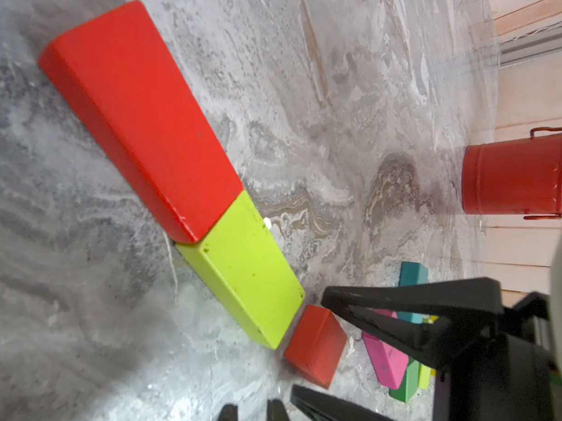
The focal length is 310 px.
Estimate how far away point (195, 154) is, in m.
0.10
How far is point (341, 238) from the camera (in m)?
0.19
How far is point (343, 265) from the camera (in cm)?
19.7
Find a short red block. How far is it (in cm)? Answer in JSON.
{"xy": [109, 65], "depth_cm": 7.8}
